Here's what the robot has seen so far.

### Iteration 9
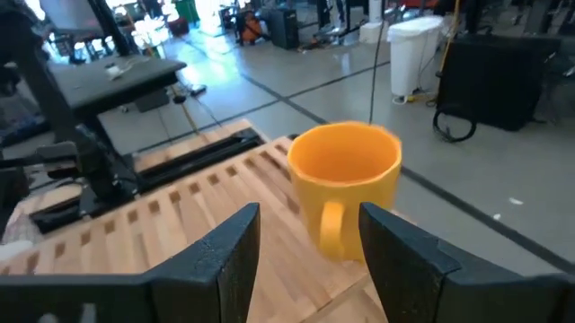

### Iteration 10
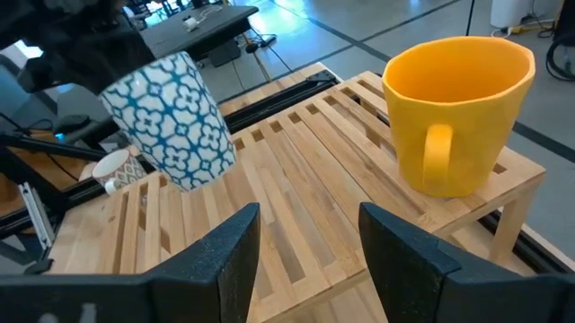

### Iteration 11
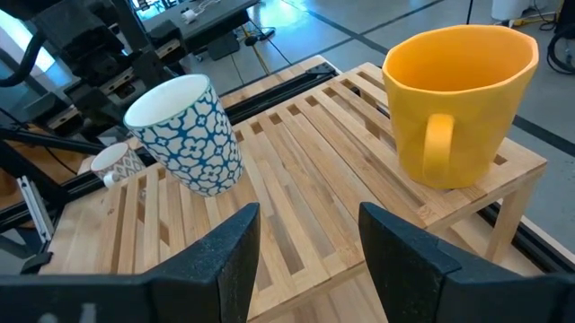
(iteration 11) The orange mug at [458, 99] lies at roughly 0.17 m from the camera.
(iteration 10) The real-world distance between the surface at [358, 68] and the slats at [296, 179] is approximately 2.41 m.
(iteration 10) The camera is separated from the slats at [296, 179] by 0.30 m.
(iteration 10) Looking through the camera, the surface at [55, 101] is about 1.20 m away.
